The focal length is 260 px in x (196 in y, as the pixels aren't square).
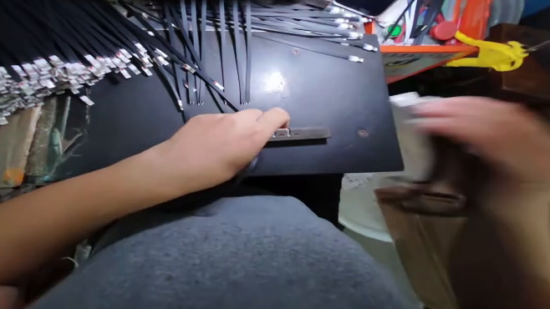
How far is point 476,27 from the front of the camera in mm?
436

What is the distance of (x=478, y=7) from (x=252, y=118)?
49.3 cm

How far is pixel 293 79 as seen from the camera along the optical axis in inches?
13.35

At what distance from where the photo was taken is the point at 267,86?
0.331 metres

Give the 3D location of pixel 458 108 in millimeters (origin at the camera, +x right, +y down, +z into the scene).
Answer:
(133, -47, 207)

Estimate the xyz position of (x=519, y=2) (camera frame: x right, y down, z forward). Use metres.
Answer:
(0.840, -0.692, 0.876)

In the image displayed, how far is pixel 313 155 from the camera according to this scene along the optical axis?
34.8 cm

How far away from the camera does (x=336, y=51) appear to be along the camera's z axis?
13.81 inches

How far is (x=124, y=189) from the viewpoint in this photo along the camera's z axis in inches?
7.46

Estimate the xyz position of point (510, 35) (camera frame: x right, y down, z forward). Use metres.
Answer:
(0.614, -0.416, 0.693)

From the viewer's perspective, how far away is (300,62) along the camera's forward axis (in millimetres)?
341

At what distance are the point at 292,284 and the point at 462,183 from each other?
153mm

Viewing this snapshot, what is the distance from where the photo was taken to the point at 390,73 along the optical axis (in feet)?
1.877

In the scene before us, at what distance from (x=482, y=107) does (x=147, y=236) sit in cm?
27.7

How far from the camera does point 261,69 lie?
329 millimetres

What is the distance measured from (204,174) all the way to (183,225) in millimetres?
70
